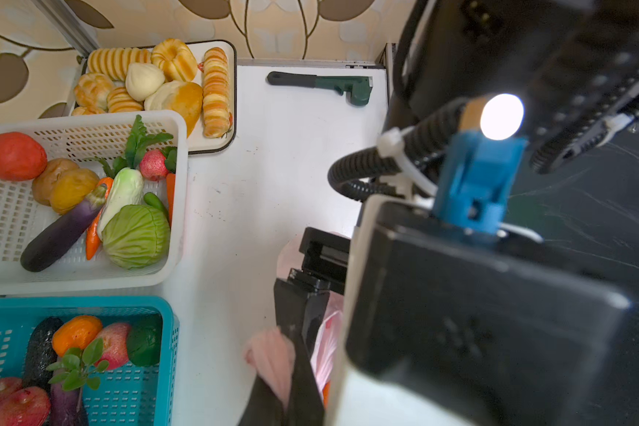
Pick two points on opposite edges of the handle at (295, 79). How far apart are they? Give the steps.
Physical span ~ 10.6 cm
Edges: (266, 77), (315, 82)
Apparent span = sqrt((315 - 266)**2 + (82 - 77)**2) = 49 px
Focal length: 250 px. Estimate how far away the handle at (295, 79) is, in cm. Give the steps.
Depth = focal length * physical span / apparent span = 250 * 10.6 / 49 = 54.1 cm
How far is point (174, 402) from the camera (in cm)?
38.8
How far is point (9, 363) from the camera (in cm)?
40.3
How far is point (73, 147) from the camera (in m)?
0.45
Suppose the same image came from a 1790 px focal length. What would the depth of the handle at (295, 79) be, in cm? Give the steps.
Depth = focal length * physical span / apparent span = 1790 * 10.6 / 49 = 387.2 cm
